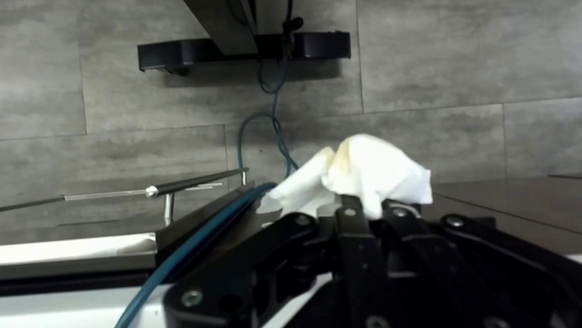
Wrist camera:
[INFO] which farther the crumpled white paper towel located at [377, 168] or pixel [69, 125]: Pixel [69, 125]
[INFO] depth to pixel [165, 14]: 109.2 centimetres
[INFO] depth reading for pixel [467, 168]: 111.6 centimetres
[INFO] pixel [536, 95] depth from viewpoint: 109.8 centimetres
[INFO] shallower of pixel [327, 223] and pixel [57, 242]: Pixel [327, 223]
